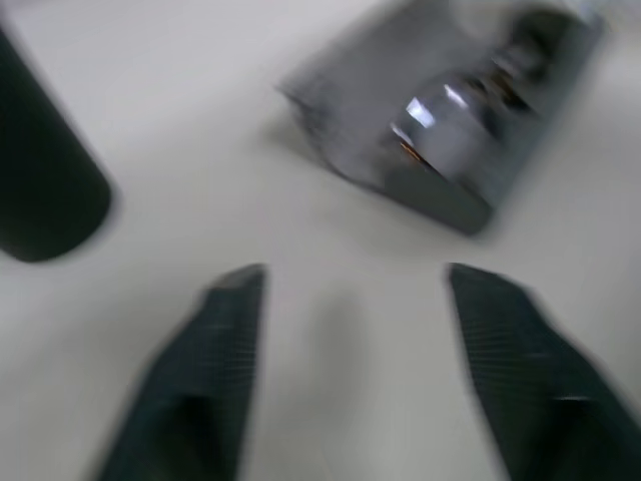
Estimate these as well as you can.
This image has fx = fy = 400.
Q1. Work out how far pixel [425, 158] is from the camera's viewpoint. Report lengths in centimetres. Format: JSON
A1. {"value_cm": 17.8}

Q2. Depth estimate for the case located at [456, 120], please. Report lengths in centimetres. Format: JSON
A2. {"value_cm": 19.2}

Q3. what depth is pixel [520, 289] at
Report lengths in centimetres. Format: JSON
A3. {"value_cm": 7.9}

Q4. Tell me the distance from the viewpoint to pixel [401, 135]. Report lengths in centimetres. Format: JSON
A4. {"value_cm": 19.1}

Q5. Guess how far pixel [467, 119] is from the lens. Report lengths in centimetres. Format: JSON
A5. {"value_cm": 19.2}

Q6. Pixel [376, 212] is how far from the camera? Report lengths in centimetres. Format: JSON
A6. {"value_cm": 19.4}

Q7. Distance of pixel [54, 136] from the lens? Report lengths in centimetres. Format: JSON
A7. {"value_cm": 16.3}

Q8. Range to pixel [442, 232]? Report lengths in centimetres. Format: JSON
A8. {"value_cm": 18.3}

